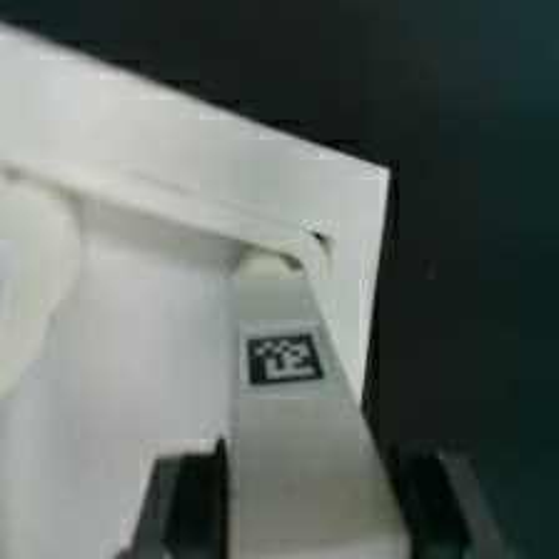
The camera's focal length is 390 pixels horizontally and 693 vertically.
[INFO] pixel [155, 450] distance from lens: 20 cm
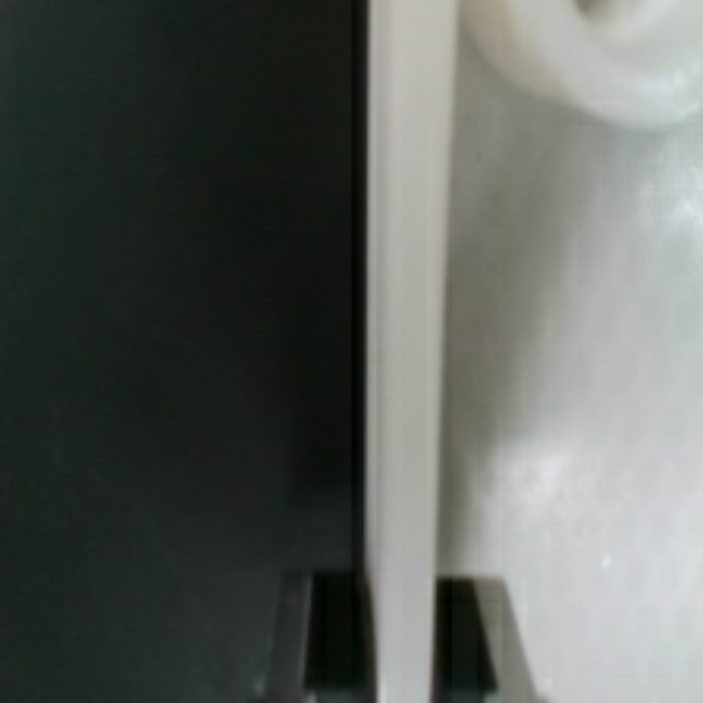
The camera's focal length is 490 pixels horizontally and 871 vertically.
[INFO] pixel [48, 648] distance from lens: 10 cm
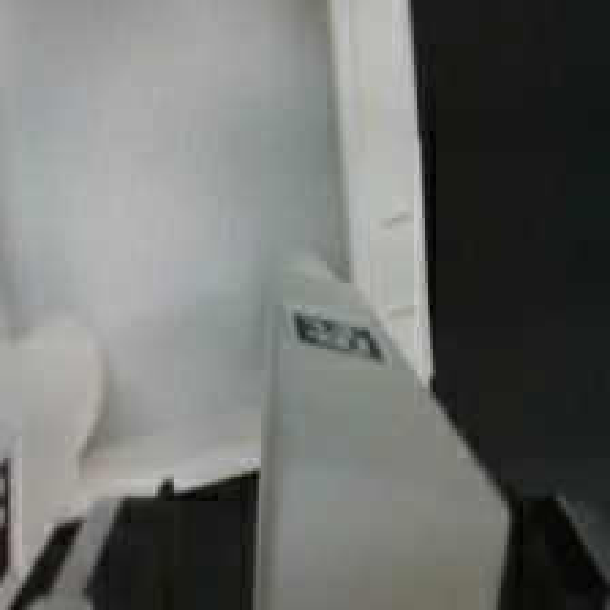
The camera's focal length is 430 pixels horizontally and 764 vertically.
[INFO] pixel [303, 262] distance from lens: 17 cm
